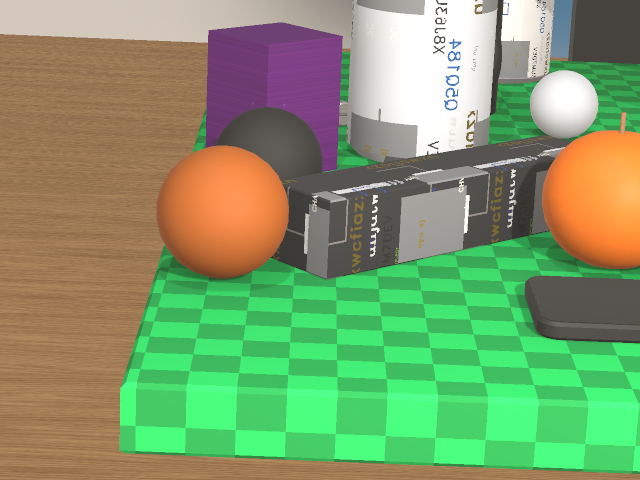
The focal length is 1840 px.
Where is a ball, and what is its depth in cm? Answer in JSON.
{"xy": [564, 104], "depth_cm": 113.5}
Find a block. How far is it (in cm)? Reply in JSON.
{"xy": [276, 78], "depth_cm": 101.0}
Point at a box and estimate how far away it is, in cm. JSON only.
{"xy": [416, 207], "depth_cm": 88.1}
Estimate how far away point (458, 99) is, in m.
1.061
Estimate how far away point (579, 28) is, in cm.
383.3
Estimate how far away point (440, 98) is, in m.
1.057
